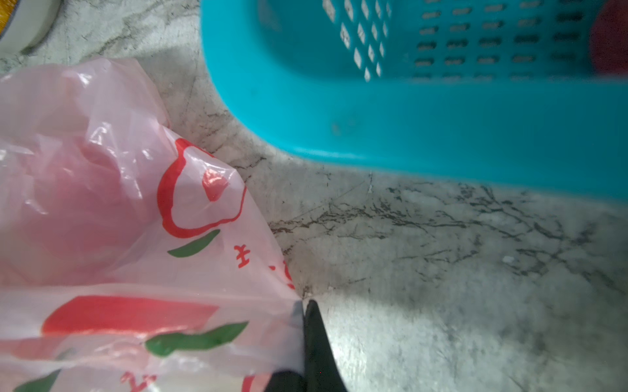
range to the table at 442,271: 120 millimeters
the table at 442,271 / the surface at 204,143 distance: 191 millimeters
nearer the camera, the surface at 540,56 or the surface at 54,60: the surface at 540,56
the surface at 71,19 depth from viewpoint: 286 millimeters
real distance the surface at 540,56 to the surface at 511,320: 122 millimeters
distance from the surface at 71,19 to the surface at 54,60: 55 millimeters
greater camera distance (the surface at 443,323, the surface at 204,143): the surface at 204,143
